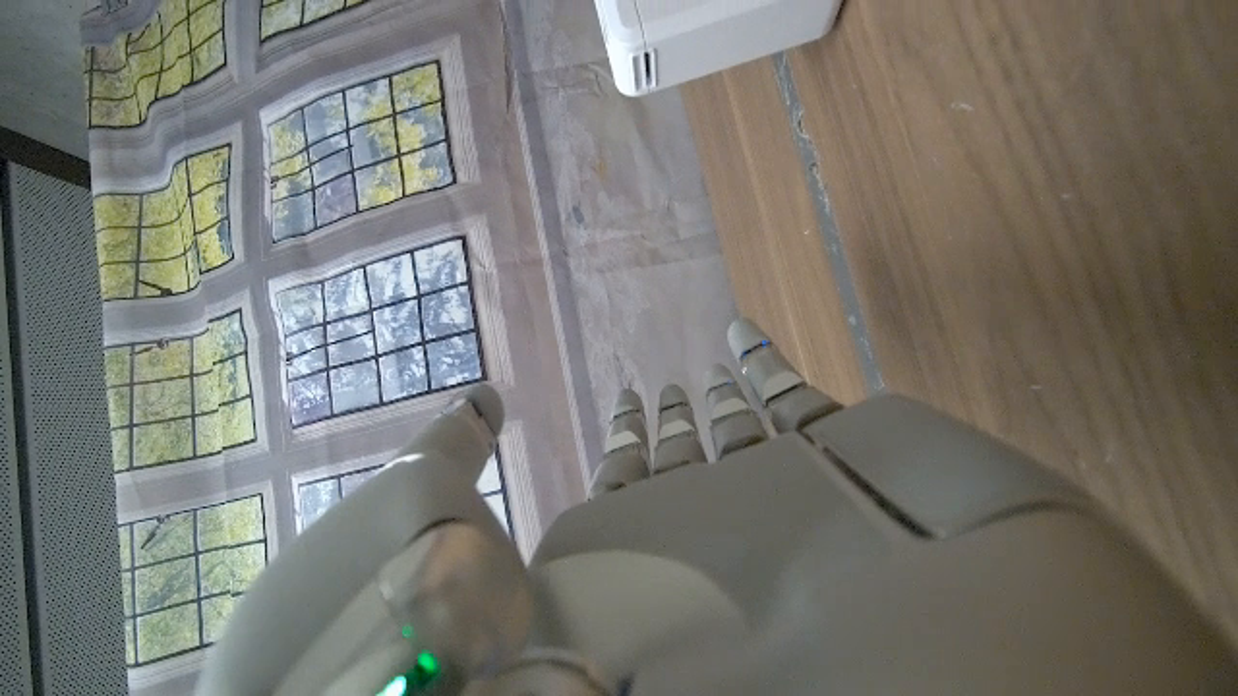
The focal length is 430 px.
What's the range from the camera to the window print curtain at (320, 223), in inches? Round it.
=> approx. 22 inches
